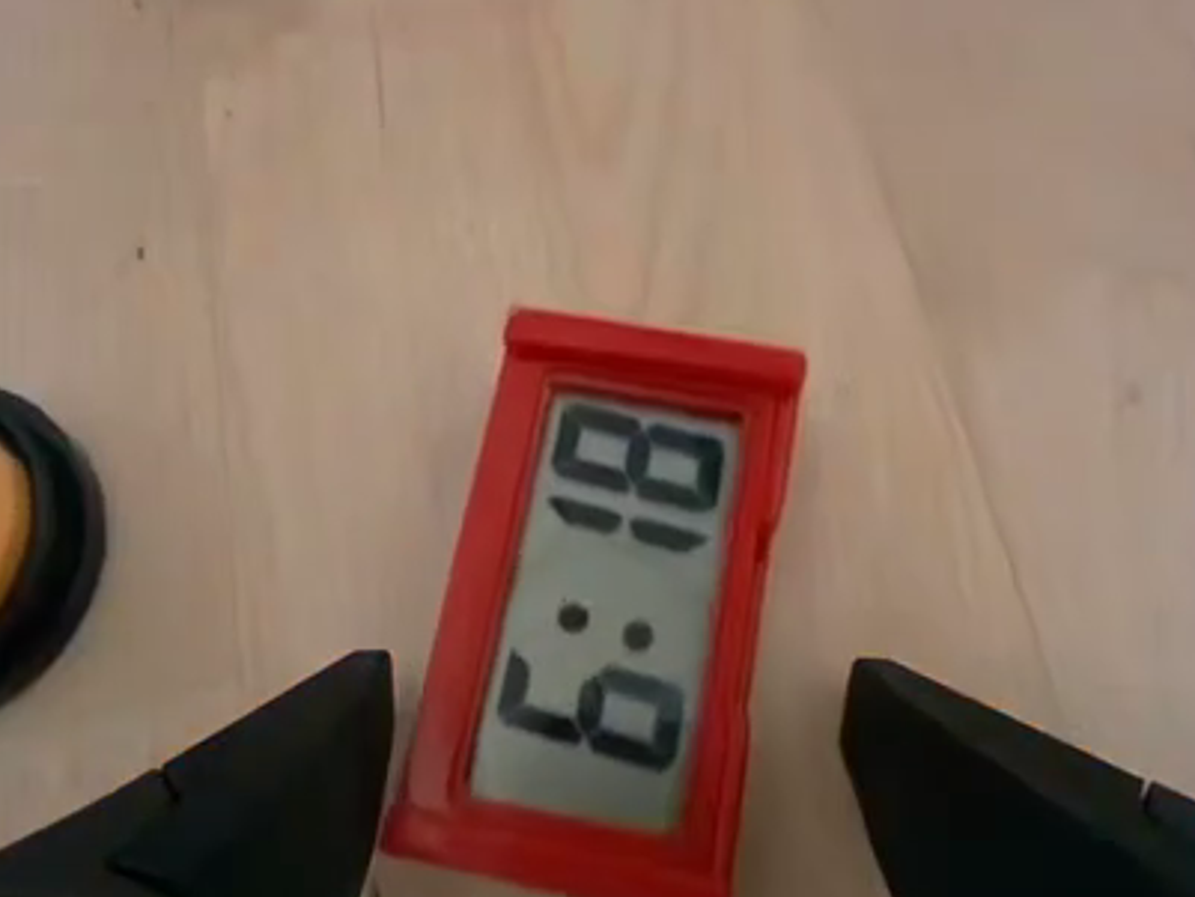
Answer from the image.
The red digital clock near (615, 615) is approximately 0.033 meters in width.
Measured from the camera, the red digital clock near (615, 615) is 0.103 meters away.
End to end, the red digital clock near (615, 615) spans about 0.061 meters.
